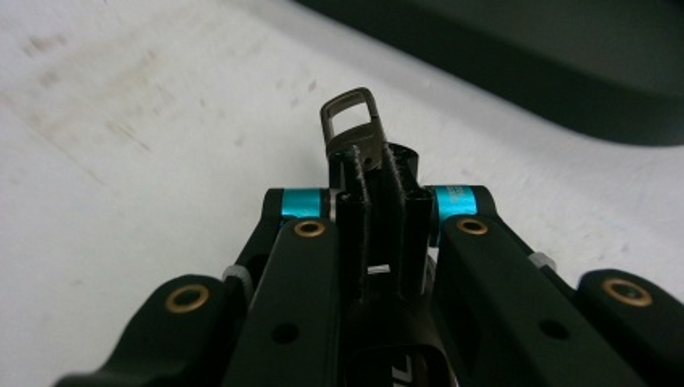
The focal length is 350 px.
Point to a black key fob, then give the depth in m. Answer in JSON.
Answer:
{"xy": [376, 158], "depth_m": 0.108}

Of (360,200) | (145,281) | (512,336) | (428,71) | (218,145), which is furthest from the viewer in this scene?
(428,71)

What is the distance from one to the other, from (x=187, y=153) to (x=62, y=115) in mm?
69

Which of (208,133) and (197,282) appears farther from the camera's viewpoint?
(208,133)

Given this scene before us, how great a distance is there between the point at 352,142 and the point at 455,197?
3.9cm

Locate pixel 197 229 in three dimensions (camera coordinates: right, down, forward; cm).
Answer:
(-5.5, 1.4, 13.4)

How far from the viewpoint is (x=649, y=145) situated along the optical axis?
152 millimetres

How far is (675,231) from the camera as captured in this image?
13.4 cm

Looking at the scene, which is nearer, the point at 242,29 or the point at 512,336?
the point at 512,336

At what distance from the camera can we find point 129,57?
0.182m

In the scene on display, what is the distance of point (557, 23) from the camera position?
194 mm

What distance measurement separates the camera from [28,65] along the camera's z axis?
181mm

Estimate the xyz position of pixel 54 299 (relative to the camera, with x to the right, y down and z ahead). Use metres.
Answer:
(-0.101, 0.037, 0.122)

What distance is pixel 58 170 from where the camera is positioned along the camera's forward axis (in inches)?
5.85

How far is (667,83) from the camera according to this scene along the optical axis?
172 millimetres

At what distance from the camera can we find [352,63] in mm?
178

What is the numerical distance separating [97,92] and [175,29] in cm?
5.4

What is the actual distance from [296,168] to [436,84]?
0.270 feet
